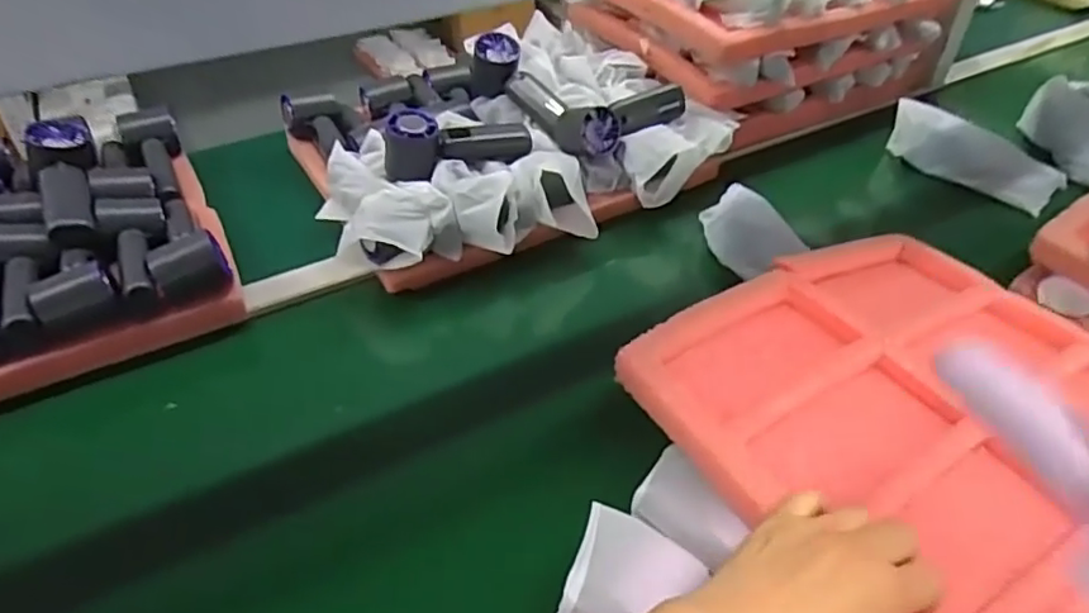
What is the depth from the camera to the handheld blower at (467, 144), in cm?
74.7
